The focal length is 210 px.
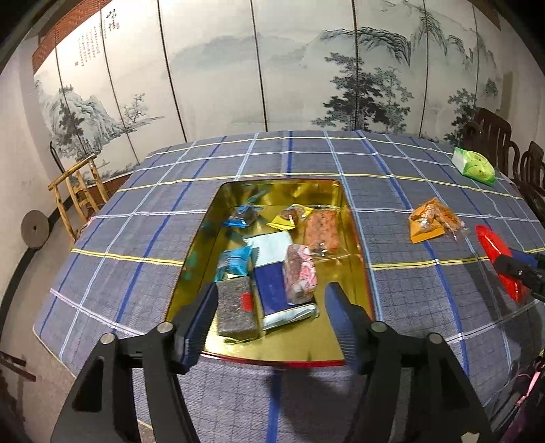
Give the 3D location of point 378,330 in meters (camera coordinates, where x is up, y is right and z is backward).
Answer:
(-0.040, 0.043, -0.070)

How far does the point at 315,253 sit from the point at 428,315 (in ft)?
0.515

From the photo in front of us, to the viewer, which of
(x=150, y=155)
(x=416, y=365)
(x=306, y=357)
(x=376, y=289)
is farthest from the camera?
(x=150, y=155)

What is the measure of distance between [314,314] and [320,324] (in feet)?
0.043

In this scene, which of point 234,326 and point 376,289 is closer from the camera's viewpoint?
point 234,326

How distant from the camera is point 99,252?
0.964ft

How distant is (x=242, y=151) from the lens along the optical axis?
1.675 ft

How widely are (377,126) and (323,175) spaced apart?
0.923 meters

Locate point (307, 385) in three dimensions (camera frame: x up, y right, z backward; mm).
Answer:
(-137, 32, -149)

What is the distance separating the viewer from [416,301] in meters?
0.190

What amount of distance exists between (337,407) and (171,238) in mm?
309

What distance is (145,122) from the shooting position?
1.038 m

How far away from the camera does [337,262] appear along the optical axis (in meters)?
0.242

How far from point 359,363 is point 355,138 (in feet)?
1.999

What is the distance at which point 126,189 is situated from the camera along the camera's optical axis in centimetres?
45.6

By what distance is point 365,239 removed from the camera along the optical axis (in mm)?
264

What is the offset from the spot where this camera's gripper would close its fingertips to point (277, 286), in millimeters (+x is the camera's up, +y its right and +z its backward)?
(-21, 6, -80)

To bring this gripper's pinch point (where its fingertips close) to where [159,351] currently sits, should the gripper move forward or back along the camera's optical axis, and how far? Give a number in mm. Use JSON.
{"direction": "back", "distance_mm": 72}

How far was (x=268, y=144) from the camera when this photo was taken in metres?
0.526

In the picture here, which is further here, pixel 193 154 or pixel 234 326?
pixel 193 154

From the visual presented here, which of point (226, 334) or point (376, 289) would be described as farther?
point (376, 289)

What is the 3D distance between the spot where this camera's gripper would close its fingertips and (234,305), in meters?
0.073

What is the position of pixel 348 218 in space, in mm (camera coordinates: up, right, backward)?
(16, 91, -237)

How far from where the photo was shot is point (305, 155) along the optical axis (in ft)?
1.498

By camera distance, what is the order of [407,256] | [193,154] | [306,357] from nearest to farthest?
[306,357], [407,256], [193,154]

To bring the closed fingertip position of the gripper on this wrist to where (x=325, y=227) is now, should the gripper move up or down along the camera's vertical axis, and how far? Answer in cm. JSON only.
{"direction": "up", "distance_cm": 4.1}

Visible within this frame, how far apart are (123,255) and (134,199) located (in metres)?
0.183
